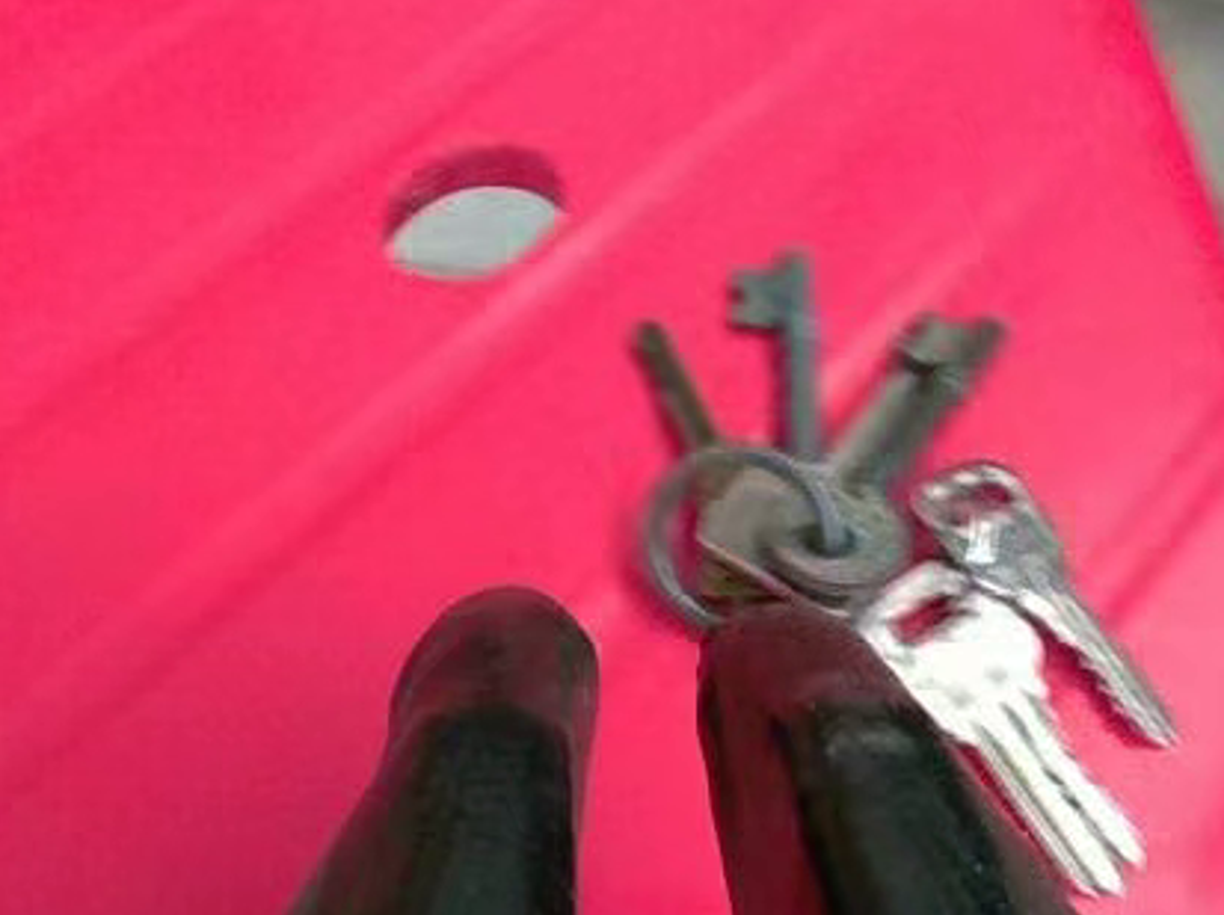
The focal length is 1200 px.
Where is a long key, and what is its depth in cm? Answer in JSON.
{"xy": [979, 507], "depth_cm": 16.7}
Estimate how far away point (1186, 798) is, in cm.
15.6
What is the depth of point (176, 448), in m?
0.190
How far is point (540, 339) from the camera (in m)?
0.197
